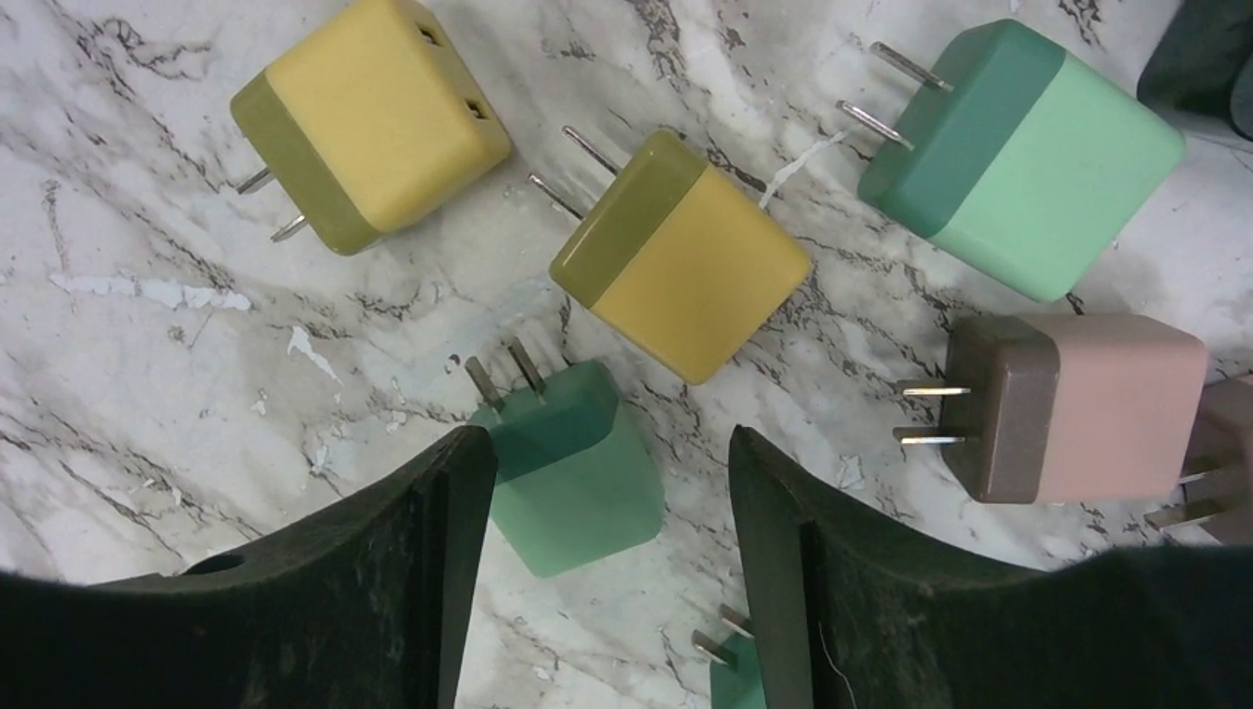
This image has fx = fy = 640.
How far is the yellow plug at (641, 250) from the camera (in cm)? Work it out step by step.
Physical size ≈ 4.0 cm
Edge pixels: (589, 309), (716, 169)
Size in the image = √((716 − 589)² + (309 − 169)²) = 189 px
Depth = focal length × physical size / size in the image = 640 × 4.0 / 189 = 13.5 cm
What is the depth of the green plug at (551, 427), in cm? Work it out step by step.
Physical size ≈ 6.2 cm
Edge pixels: (519, 340), (599, 558)
Size in the image = √((599 − 519)² + (558 − 340)²) = 232 px
Depth = focal length × physical size / size in the image = 640 × 6.2 / 232 = 17.1 cm
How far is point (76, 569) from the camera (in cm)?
22.4
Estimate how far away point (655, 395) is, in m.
0.18
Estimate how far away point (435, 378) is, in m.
0.18
